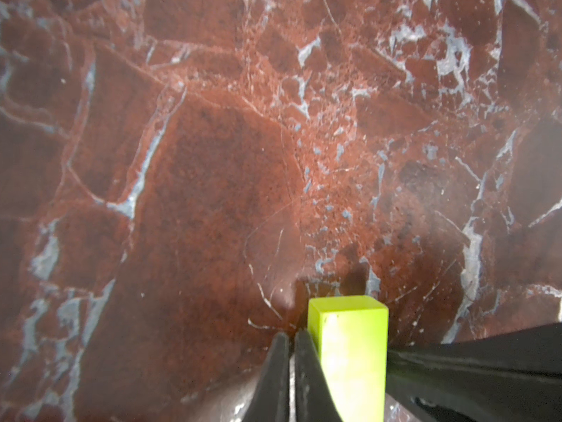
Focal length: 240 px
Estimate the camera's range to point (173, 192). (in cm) I'd estimate 9.1 cm.
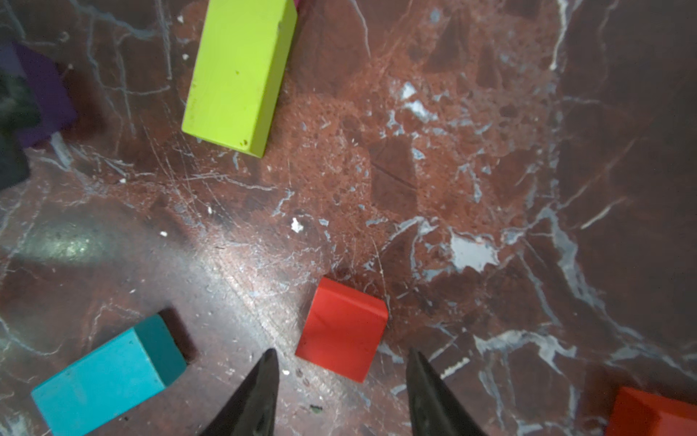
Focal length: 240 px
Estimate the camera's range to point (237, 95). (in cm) I'd estimate 9.5 cm.
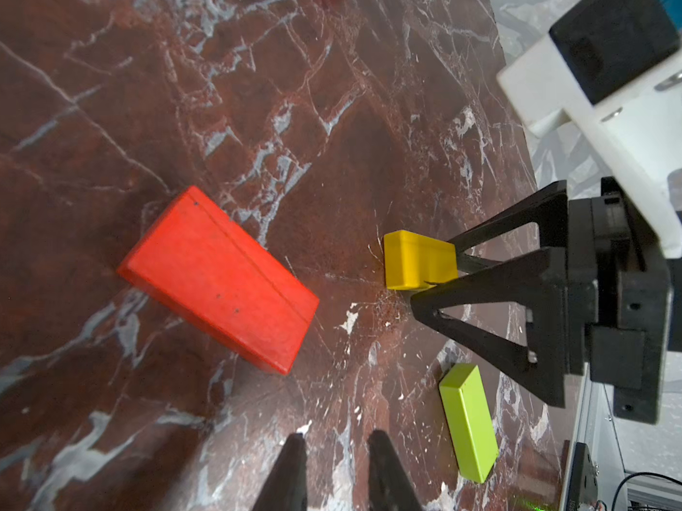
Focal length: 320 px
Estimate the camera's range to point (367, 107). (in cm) I'd estimate 19.3 cm.
